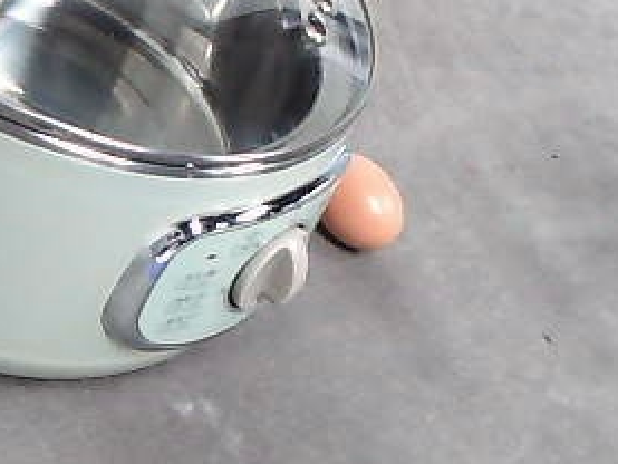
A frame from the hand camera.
- Before I do anything, I need to know how wide the knob @ (275,273) is.
- 36 mm
- Could you check which is nearer to the camera, the lid or the knob @ (275,273)?
- The knob
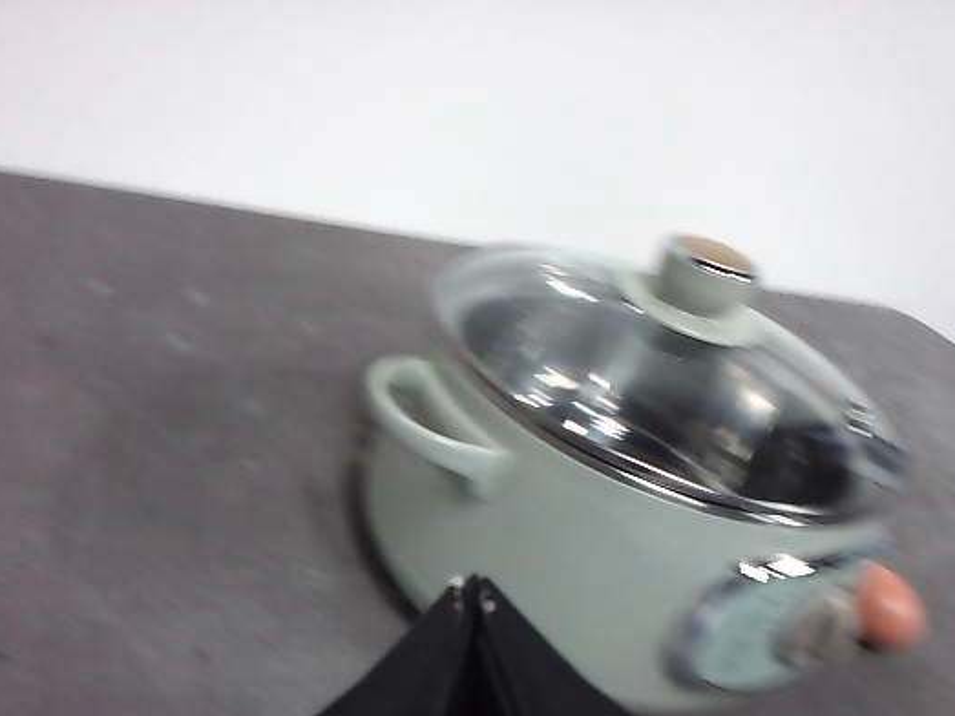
- Before I do anything, I need to know how wide the pot is.
- 263 mm
